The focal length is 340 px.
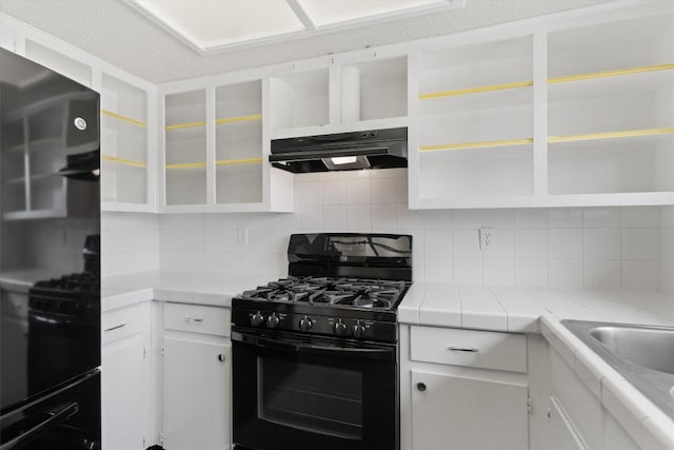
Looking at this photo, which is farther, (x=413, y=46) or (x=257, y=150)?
(x=257, y=150)

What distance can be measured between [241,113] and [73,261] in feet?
4.60

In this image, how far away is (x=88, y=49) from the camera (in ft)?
5.98

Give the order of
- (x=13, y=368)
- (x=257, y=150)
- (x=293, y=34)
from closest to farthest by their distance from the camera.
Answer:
(x=13, y=368)
(x=293, y=34)
(x=257, y=150)

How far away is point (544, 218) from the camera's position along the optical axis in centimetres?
181

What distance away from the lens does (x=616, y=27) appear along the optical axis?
1.54 metres

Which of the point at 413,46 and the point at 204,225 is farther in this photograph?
the point at 204,225

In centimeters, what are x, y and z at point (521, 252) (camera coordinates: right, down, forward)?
(100, 15, 185)

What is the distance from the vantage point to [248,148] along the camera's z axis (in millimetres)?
2199

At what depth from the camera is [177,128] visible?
7.37ft

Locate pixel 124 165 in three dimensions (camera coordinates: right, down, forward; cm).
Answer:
(-139, -38, 224)

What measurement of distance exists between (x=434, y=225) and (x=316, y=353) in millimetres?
997

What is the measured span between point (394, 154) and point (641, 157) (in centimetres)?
122

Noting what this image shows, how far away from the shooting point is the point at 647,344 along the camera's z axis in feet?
3.72

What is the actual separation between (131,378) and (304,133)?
156 centimetres

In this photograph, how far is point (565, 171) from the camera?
70.7 inches

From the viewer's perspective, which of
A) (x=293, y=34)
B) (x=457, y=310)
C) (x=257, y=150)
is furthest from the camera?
(x=257, y=150)

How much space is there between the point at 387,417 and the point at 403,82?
175cm

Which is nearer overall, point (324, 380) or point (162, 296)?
point (324, 380)

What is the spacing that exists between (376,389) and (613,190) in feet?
4.99

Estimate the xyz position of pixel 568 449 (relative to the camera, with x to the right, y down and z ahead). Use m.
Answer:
(0.70, 0.68, 1.04)

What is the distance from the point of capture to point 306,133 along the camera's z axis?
1.89m

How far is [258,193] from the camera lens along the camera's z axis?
85.4 inches
